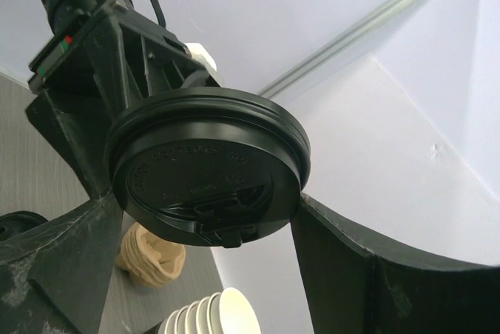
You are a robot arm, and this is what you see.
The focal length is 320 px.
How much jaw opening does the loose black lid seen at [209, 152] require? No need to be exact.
I'd say 8 centimeters.
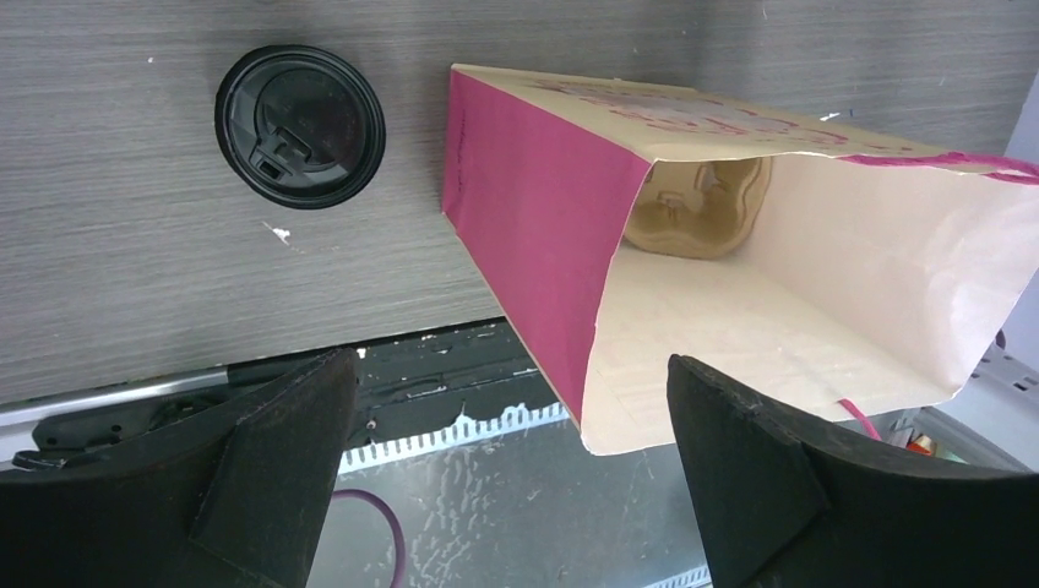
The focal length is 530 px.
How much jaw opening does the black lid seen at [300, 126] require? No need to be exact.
I'd say 9 centimeters.
